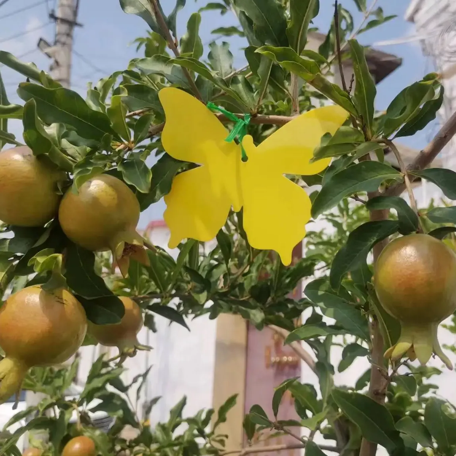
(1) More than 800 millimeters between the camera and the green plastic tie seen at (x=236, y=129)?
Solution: no
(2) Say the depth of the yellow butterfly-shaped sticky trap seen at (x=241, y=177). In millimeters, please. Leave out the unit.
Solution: 513
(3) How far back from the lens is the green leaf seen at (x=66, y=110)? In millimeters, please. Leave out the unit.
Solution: 493
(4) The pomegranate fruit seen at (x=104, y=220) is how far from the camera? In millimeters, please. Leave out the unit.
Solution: 460
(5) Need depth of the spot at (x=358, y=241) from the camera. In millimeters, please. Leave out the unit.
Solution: 460
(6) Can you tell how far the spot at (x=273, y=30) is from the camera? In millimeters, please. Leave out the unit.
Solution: 517
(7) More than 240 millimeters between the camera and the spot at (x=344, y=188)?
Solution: yes
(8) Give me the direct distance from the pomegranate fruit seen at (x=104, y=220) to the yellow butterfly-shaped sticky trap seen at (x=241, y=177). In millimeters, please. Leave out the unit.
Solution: 116
